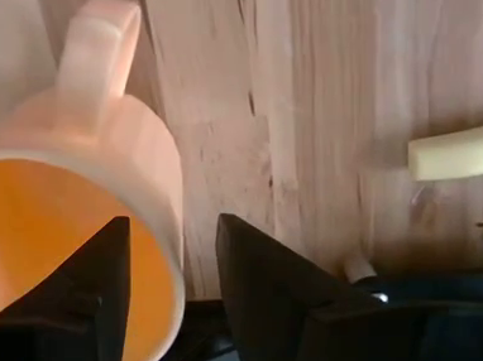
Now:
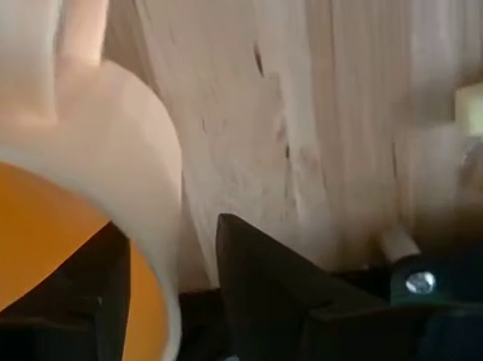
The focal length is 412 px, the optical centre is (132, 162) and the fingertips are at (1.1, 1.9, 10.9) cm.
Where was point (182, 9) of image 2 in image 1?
[192, 59]
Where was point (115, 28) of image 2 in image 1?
[135, 69]
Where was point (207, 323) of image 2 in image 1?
[187, 331]
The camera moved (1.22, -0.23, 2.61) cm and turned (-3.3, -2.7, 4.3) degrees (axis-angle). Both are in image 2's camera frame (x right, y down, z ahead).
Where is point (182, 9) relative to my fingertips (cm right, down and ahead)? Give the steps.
Match in image 1: (192, 59)
Lens distortion: small
Corrected for the turn = (192, 59) rotated by (3.3, 2.7, -4.3) degrees = (204, 27)
Shift in x = 204 - 182 = 22 px
Pixels from centre = 204 - 132 = 72 px
Depth = (focal length · move right - pixels from centre · move ahead) / shift = (412 · 1.22 - 72 · 2.61) / 22 = (502.64 - 187.92) / 22 = 314.72 / 22 = 14.3 cm
Right of the camera = (x - centre x) · depth / focal length = (182 - 132) · 14.3 / 412 = 1.7 cm
Down from the camera = (y - centre y) · depth / focal length = (9 - 162) · 14.3 / 412 = -5.3 cm
From the fingertips = (right, down, depth) - fingertips = (1.7, -5.3, 14.3) - (1.1, 1.9, 10.9) = (0.6, -7.2, 3.4) cm
Between the fingers? no
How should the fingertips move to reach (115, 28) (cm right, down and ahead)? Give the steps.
Match in image 1: (135, 69)
Lens distortion: small
Corrected for the turn = (135, 69) rotated by (3.3, 2.7, -4.3) degrees = (147, 43)
Shift in x = 147 - 115 = 32 px
Pixels from centre = 147 - 132 = 15 px
Depth = (focal length · move right - pixels from centre · move ahead) / shift = (412 · 1.22 - 15 · 2.61) / 32 = (502.64 - 39.15) / 32 = 463.49 / 32 = 14.5 cm
Right of the camera = (x - centre x) · depth / focal length = (115 - 132) · 14.5 / 412 = -0.6 cm
Down from the camera = (y - centre y) · depth / focal length = (28 - 162) · 14.5 / 412 = -4.7 cm
From the fingertips = (right, down, depth) - fingertips = (-0.6, -4.7, 14.5) - (1.1, 1.9, 10.9) = (-1.7, -6.6, 3.6) cm
Between the fingers? no
